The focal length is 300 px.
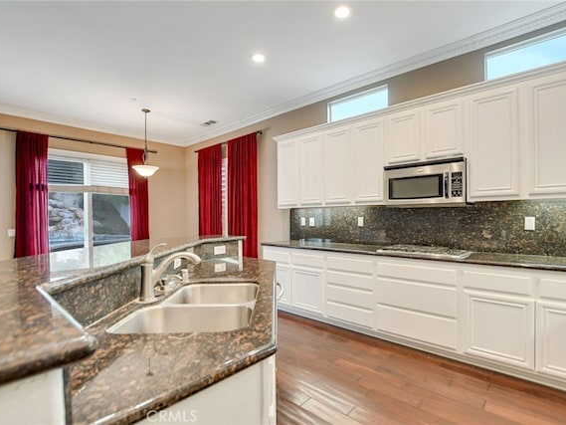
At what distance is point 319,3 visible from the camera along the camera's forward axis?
2.34m

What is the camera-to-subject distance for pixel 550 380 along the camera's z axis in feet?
6.98

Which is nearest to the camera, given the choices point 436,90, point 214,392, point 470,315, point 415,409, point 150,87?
point 214,392

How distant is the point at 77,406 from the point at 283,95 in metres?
4.06

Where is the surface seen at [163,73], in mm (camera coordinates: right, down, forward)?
(-1378, -1611, 3469)

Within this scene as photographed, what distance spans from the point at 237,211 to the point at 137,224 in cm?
198

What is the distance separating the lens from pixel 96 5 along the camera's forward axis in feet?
7.75

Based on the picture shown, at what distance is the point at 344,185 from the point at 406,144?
823 mm

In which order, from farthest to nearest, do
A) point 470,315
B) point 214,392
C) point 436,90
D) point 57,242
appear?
point 57,242, point 436,90, point 470,315, point 214,392

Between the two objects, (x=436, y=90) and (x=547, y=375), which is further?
(x=436, y=90)

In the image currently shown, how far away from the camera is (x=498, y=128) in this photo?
8.21 ft

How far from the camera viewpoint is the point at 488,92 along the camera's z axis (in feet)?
8.34

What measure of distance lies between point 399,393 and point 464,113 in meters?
2.40

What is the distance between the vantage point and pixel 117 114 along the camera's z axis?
4803mm

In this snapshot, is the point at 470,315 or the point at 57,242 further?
the point at 57,242

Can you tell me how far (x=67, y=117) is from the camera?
4871mm

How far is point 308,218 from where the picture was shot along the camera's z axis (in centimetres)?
432

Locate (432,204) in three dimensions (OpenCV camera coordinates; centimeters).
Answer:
(145, -8, 286)

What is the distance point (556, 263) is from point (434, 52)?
223 centimetres

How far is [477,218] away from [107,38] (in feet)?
12.7

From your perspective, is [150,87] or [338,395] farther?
[150,87]

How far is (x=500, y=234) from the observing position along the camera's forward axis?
272cm

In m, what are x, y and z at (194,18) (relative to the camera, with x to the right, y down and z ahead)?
(-0.75, -1.64, 2.53)
